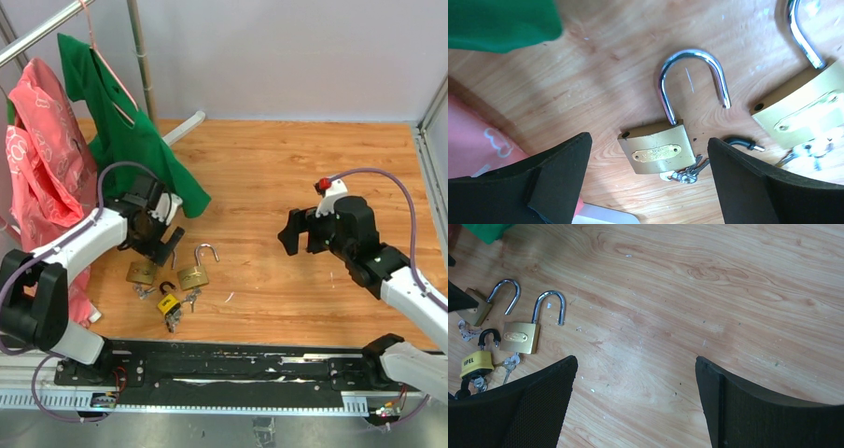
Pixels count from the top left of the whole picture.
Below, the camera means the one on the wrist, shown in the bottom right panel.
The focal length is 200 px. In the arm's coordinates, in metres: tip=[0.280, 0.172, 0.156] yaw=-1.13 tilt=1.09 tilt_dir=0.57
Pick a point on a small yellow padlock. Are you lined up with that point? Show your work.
Small yellow padlock: at (477, 363)
Going straight down, the gripper lands at: (663, 369)
Offset right in the image ≈ -0.305 m
Offset up in the image ≈ 0.009 m
Image right, in the arm's axes = (cos(yaw), sin(yaw)) = (cos(-1.13), sin(-1.13)) = (0.427, -0.904)
Image up, in the arm's axes = (-sin(yaw), cos(yaw)) = (0.904, 0.427)
Move = offset right × image right + offset up × image up = -0.305 × (0.427, -0.904) + 0.009 × (0.904, 0.427) = (-0.122, 0.280) m
Goal = tip + move = (0.280, 0.172) + (-0.122, 0.280) = (0.158, 0.452) m
Distance to move = √((-0.122)² + 0.280²) = 0.305 m
Lined up (within 0.02 m)? 0.305 ≥ 0.02, so no
